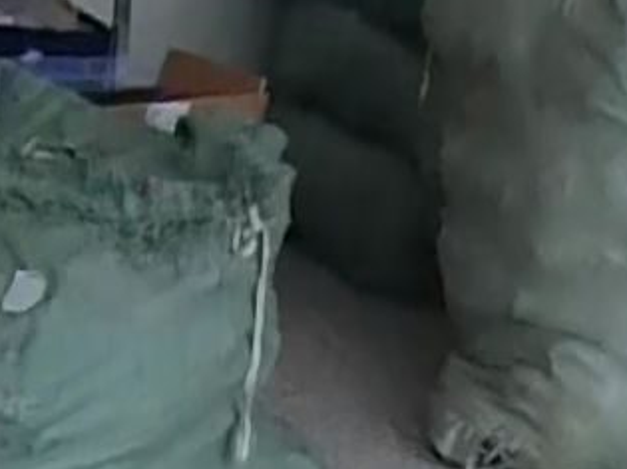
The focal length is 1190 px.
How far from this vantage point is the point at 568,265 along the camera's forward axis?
159.5cm

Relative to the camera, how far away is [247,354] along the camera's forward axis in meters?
1.358

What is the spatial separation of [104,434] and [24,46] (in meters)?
0.845

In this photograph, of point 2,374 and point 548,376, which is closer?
point 2,374

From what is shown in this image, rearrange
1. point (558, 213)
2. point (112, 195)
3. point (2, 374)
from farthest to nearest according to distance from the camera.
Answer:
1. point (558, 213)
2. point (112, 195)
3. point (2, 374)

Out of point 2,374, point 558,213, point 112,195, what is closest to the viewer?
point 2,374

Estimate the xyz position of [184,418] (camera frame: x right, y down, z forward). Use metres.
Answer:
(-0.144, 0.205, 1.334)

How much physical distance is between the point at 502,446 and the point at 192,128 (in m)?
0.630

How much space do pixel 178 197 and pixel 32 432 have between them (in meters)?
0.302

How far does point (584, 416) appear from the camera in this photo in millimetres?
1664

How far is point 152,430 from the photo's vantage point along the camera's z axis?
1.276 m

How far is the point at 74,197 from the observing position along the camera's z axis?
1.306 m

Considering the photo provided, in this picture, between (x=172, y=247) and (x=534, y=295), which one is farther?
(x=534, y=295)

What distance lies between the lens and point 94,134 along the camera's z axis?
4.715 feet

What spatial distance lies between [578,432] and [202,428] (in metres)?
0.587

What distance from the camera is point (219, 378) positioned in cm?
135.7

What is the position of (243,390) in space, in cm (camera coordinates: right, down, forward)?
(-8.0, 18.0, 137.8)

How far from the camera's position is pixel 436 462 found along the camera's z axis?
1.674 meters

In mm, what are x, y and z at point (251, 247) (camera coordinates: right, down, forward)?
(-68, 14, 1311)

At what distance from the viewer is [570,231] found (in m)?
1.563

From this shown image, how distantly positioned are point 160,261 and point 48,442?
0.229 metres

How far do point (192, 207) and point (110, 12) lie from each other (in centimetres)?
84.3

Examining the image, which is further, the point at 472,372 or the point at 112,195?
the point at 472,372
